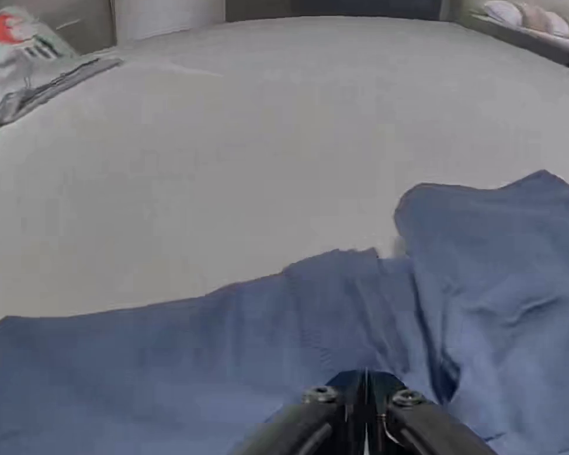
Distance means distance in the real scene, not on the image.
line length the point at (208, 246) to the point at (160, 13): 109.5 inches
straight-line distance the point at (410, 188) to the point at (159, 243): 6.5 inches
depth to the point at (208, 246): 7.5 inches
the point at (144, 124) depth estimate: 13.8 inches
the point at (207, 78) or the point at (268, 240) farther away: the point at (207, 78)
